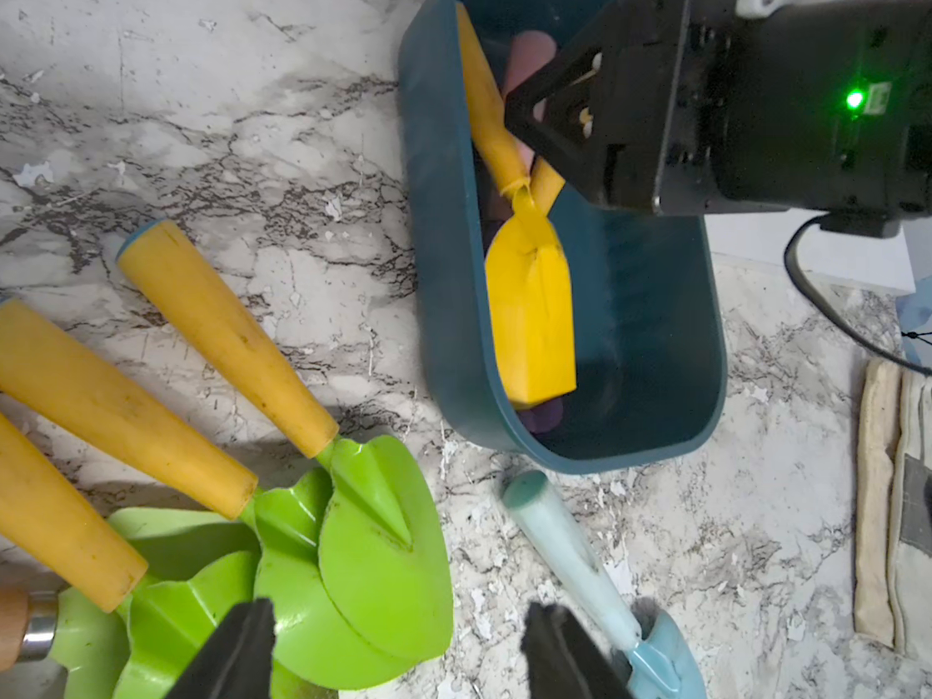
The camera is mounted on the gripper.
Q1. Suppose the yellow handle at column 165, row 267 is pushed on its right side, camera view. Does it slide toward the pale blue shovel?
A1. No.

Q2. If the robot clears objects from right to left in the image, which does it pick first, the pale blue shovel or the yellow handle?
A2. The pale blue shovel.

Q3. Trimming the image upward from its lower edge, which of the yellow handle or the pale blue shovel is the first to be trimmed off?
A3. The pale blue shovel.

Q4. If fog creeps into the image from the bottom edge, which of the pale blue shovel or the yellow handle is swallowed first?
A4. The pale blue shovel.

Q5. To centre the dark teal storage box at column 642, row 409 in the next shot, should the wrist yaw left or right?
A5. Right.

